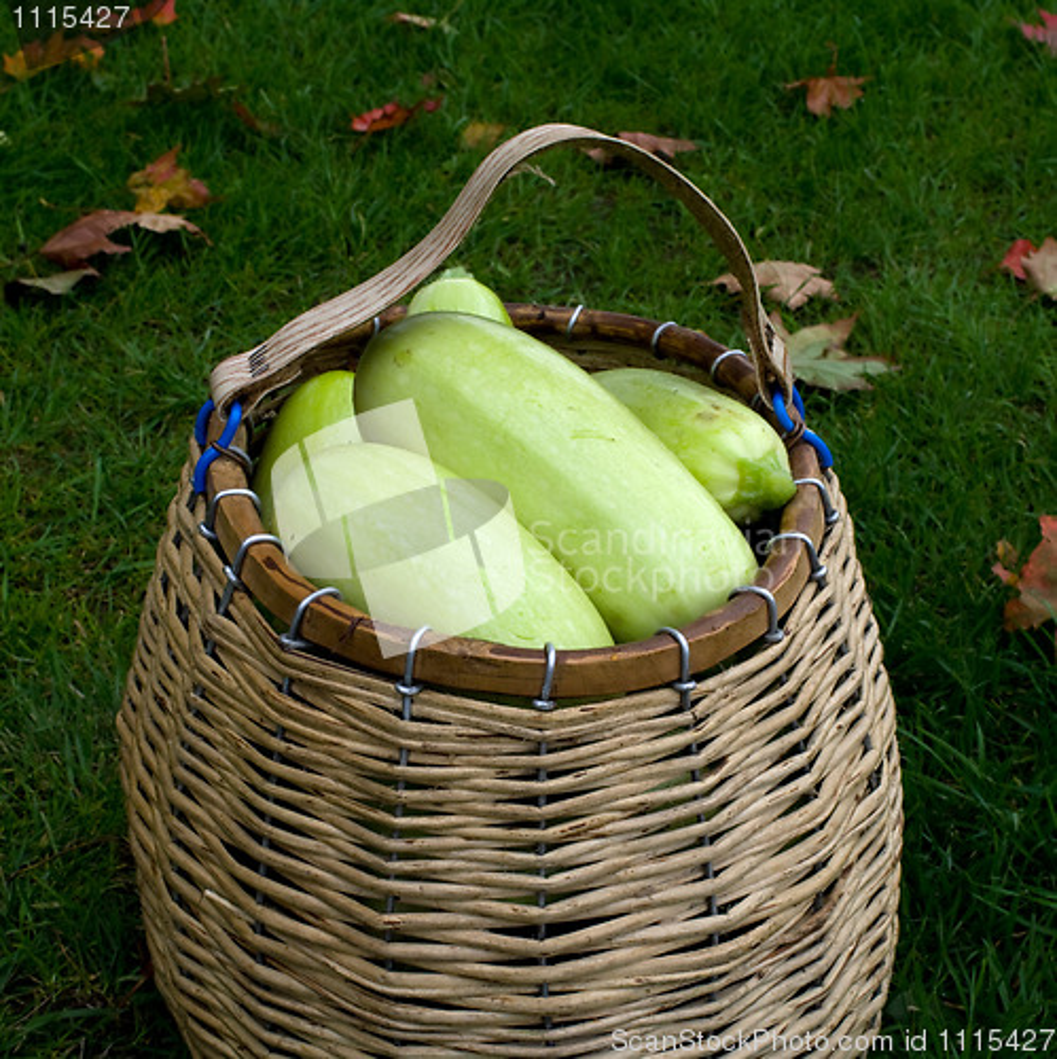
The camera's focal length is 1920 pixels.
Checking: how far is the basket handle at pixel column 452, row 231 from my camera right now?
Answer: approximately 0.982 meters
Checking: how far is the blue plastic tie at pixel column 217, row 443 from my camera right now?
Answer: approximately 1.008 meters
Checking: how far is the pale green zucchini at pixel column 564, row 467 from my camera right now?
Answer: approximately 1.000 meters
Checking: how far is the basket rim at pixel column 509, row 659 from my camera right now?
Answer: approximately 0.867 meters
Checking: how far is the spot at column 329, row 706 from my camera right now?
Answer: approximately 0.892 meters
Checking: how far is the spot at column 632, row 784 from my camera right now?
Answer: approximately 0.885 meters
